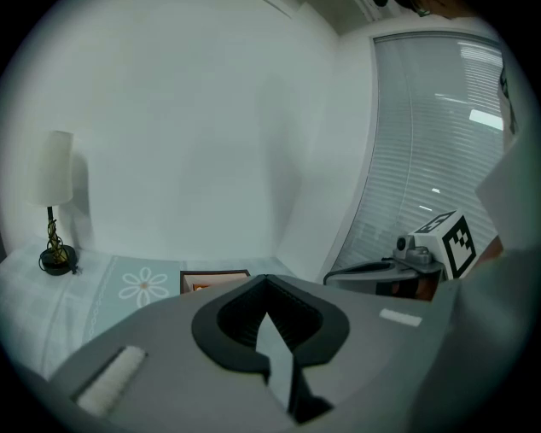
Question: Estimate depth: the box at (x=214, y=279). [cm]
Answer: Close to 33.1 cm.

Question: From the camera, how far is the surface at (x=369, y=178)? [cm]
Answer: Depth: 42.8 cm.

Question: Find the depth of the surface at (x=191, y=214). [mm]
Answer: Close to 407 mm.

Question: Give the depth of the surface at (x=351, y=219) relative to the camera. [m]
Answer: Depth: 0.461 m.

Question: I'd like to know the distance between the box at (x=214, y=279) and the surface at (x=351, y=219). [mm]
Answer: It comes to 523 mm.

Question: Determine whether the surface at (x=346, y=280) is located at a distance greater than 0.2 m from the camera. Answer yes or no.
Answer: no

